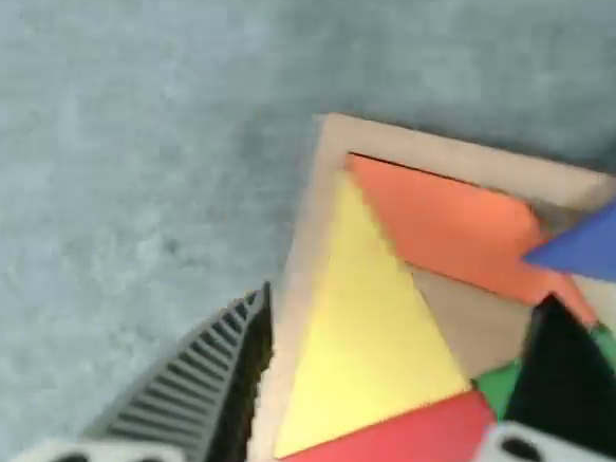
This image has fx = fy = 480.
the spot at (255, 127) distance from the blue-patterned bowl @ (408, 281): not in this picture
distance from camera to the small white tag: no small white tag visible
